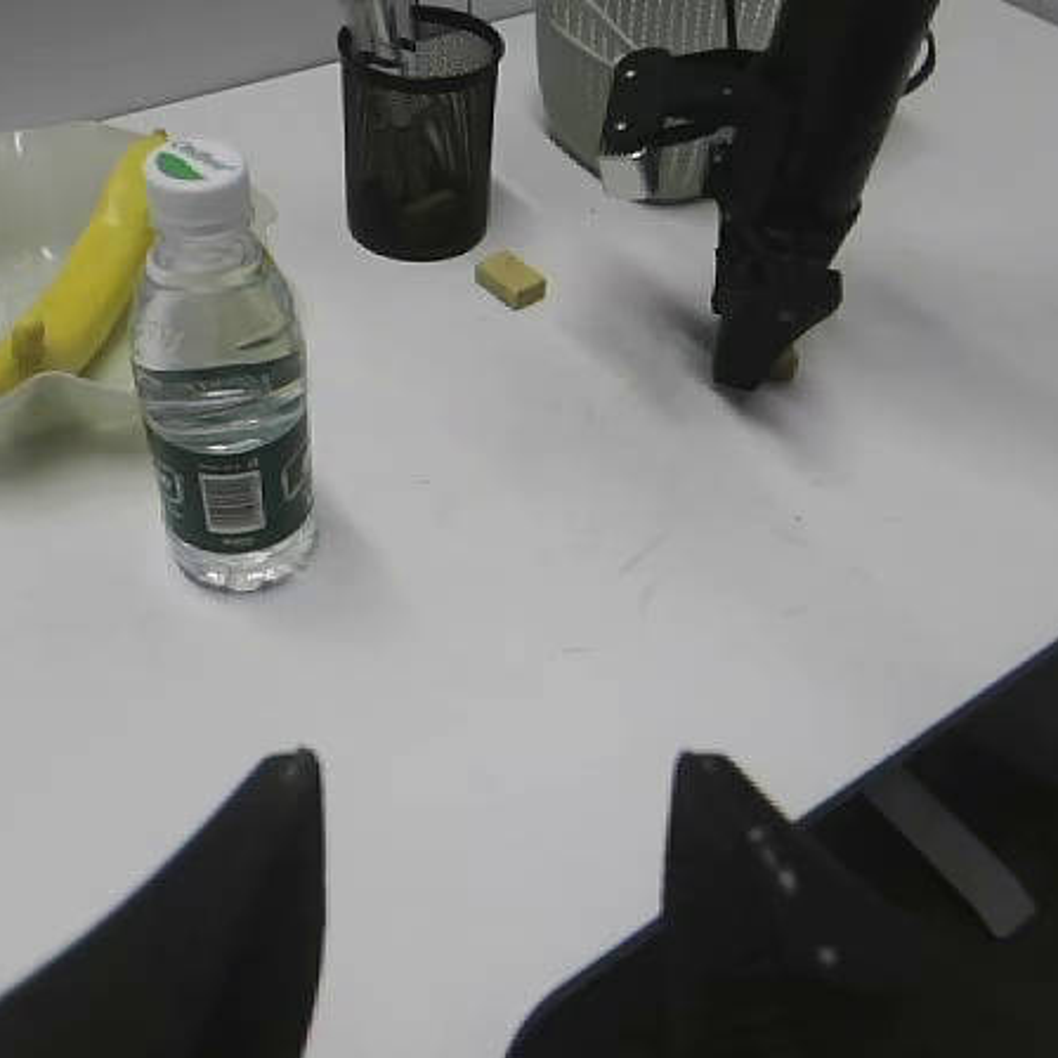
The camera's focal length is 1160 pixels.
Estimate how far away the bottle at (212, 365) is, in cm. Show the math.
True span: about 5.6 cm
Opposite edges: (136, 370), (305, 360)
Apparent span = sqrt((305 - 136)^2 + (370 - 360)^2) = 169 px
Depth = focal length * true span / apparent span = 1160 * 5.6 / 169 = 38.4 cm
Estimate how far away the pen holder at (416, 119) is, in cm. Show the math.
True span: about 7.4 cm
Opposite edges: (345, 134), (492, 134)
Apparent span = 492 - 345 = 147 px
Depth = focal length * true span / apparent span = 1160 * 7.4 / 147 = 58.4 cm
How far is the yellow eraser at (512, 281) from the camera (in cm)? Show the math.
True span: about 3.5 cm
Opposite edges: (484, 260), (537, 300)
Apparent span = sqrt((537 - 484)^2 + (300 - 260)^2) = 66 px
Depth = focal length * true span / apparent span = 1160 * 3.5 / 66 = 61.5 cm
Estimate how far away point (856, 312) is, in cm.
60.0
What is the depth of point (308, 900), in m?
0.109
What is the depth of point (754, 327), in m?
0.509
